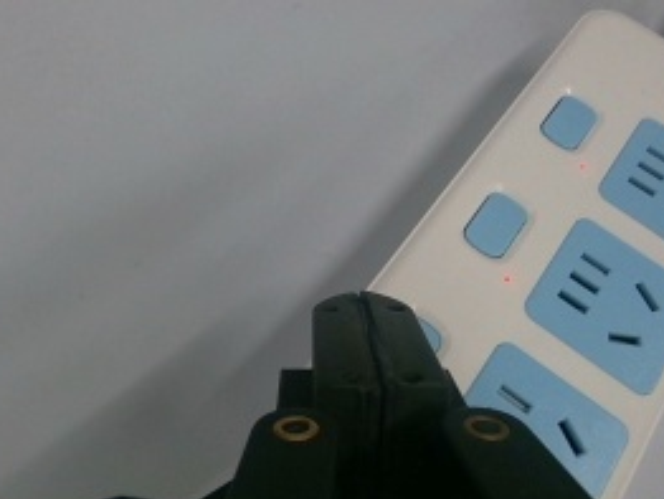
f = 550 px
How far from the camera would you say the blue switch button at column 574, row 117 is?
15.1 centimeters, roughly.
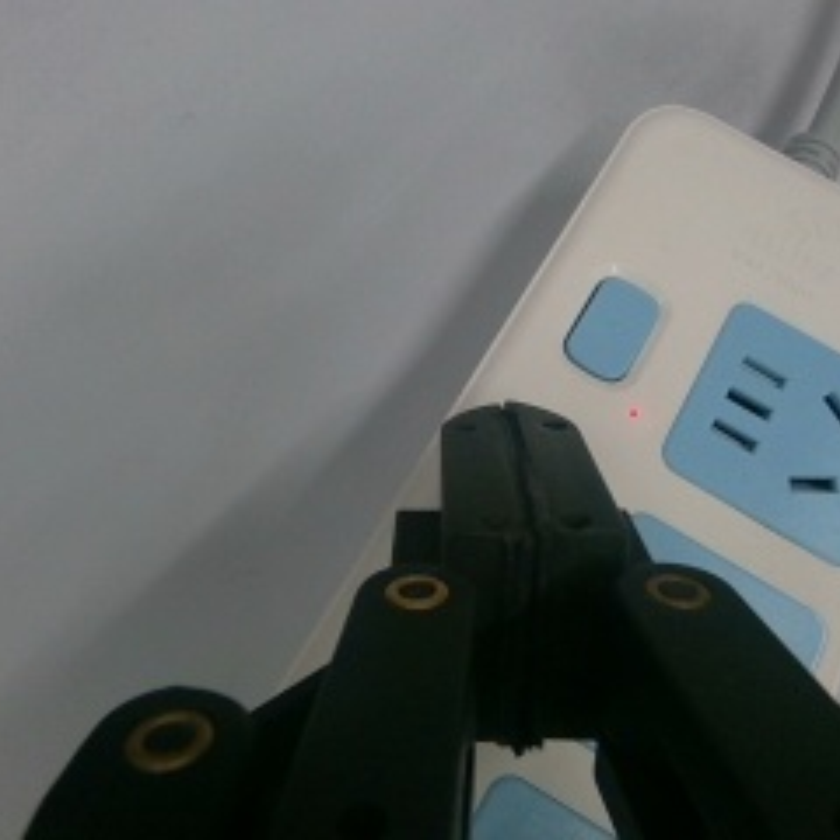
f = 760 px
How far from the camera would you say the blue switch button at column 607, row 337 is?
12.4 centimeters, roughly.
